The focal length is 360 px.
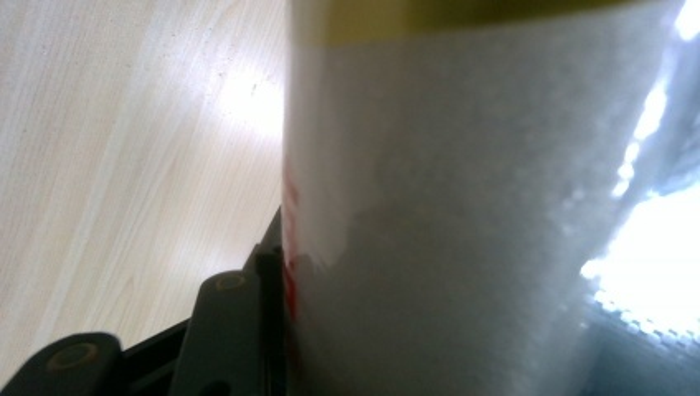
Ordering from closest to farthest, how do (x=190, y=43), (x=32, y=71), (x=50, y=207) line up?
1. (x=32, y=71)
2. (x=50, y=207)
3. (x=190, y=43)

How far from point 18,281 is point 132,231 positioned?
74 mm

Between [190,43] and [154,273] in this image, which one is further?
[154,273]

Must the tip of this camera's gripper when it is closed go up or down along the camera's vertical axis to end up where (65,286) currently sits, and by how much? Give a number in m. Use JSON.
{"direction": "down", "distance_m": 0.047}

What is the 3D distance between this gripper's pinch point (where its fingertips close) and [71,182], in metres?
0.18

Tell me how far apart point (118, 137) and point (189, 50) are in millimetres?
73

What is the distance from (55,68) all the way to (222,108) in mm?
143

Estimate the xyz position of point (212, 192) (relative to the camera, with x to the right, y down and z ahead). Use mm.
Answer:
(-130, -5, 341)

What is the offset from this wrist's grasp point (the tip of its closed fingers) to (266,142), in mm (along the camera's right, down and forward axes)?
(-103, -69, 297)

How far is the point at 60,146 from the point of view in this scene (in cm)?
17.7

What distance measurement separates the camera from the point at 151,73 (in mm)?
213

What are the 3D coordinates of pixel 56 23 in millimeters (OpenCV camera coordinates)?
(-125, -75, 153)

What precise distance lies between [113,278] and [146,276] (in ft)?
0.13

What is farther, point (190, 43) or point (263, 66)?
point (263, 66)

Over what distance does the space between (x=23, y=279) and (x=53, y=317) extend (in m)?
0.04

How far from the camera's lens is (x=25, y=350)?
0.688 ft

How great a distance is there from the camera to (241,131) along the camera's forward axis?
347 millimetres

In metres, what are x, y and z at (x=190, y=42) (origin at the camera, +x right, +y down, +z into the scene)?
(-0.103, -0.102, 0.233)

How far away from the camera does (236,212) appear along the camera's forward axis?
0.41 metres

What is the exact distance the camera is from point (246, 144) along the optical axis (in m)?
0.37

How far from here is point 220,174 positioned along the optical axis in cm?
34.3

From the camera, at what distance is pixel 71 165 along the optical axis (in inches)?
7.39

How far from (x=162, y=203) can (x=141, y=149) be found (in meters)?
0.06

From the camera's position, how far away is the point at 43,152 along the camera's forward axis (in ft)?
0.56

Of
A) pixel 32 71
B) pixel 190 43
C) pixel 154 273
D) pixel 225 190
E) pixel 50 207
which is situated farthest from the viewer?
pixel 225 190

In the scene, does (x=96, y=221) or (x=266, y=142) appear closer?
(x=96, y=221)
